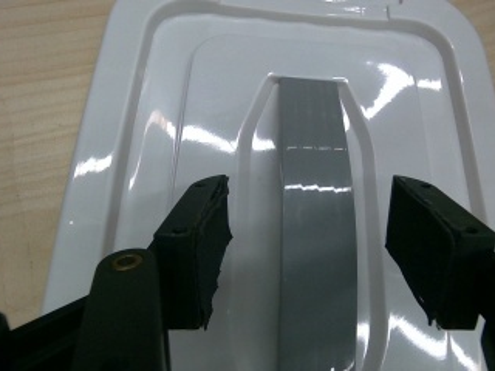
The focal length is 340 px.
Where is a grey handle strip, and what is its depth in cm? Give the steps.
Position in the image: (313, 155)
Opposite edges: (280, 224), (355, 224)
Span in the image = 355 − 280 = 75 px
True span ≈ 2.7 cm
Depth = focal length × true span / span in the image = 340 × 2.7 / 75 = 12.2 cm
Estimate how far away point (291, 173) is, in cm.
12.8
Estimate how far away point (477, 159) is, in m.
0.153
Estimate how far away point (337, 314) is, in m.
0.115
